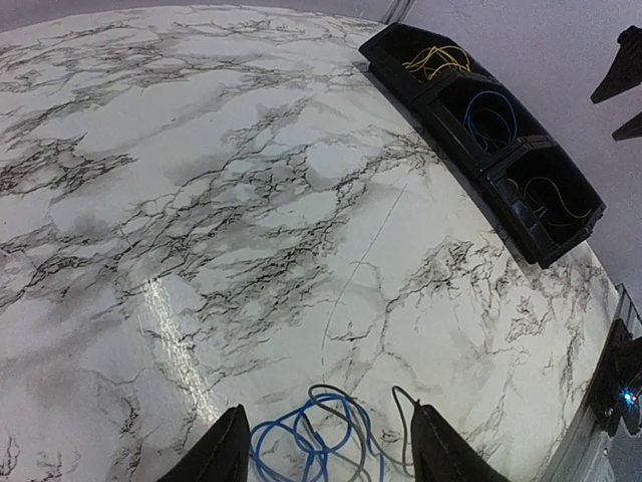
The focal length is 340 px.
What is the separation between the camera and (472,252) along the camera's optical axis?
30.6 cm

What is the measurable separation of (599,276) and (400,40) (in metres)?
0.464

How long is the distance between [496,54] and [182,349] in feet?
2.224

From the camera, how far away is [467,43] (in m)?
0.553

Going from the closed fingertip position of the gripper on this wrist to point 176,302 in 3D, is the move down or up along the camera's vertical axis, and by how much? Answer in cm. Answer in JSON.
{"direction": "up", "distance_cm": 2.1}

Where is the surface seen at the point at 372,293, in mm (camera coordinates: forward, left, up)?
(239, -32, -33)

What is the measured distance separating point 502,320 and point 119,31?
0.529m

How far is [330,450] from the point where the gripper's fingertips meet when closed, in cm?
10.0

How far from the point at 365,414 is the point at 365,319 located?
6.4 centimetres

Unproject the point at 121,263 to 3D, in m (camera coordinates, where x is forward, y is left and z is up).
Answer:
(0.182, 0.126, -0.010)

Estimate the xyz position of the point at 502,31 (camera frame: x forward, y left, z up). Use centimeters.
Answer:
(48.9, -32.8, 40.5)

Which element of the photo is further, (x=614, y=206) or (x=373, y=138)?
(x=614, y=206)

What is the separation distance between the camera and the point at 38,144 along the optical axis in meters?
0.195

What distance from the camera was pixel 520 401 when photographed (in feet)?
0.770

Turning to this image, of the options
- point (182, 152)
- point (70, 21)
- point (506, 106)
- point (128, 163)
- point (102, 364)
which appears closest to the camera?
point (102, 364)

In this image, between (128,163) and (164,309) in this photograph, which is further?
(128,163)

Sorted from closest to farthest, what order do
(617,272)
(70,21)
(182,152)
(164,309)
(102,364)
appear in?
1. (102,364)
2. (164,309)
3. (182,152)
4. (70,21)
5. (617,272)

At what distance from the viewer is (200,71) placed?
12.01 inches

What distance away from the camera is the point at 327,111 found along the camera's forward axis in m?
0.339

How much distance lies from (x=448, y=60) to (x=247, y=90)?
0.313m

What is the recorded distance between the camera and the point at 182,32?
33.8 centimetres

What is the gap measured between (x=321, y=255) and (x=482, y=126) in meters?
0.385

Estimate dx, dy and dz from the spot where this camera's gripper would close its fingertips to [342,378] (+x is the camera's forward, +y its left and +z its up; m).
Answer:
(0.105, -0.008, -0.027)

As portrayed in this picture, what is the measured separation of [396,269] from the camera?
0.259m

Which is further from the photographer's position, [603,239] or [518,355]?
[603,239]

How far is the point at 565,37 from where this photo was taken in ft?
1.321

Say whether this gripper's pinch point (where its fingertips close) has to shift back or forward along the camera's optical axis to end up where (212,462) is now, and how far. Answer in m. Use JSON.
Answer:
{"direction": "back", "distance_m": 0.030}
